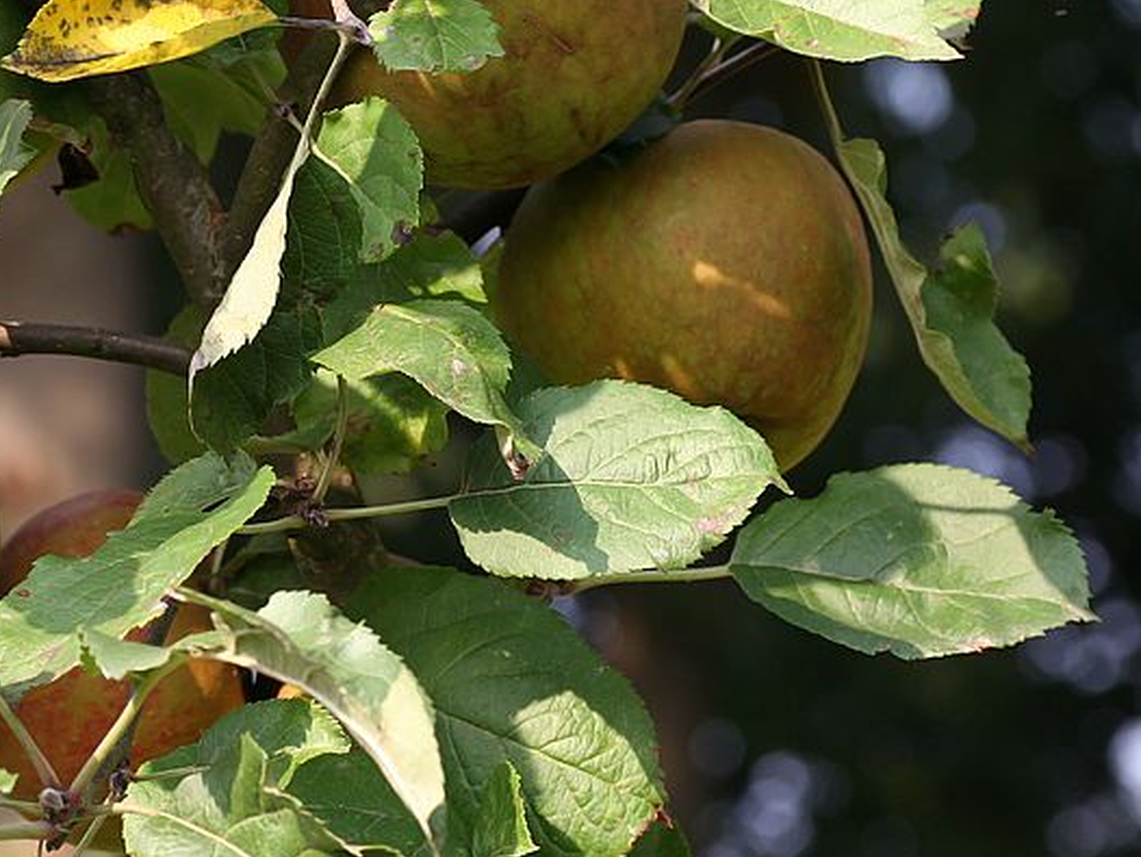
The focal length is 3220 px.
<question>What is the depth value of the yellow leaf near (x=133, y=24), in inches? Spell it out.</question>
<answer>Twenty-five inches</answer>
<question>Tell me how much more distant the spot at pixel (x=753, y=549) is than the spot at pixel (x=246, y=792). [inches] Spell it out.</question>
<answer>Four inches</answer>
<question>closest to cam between the spot at pixel (x=443, y=660) and the spot at pixel (x=625, y=176)?</question>
<answer>The spot at pixel (x=443, y=660)</answer>
<question>What depth does the camera see the leaf stem near (x=345, y=515) at, in inches? Spell it out.</question>
<answer>Twenty-six inches</answer>
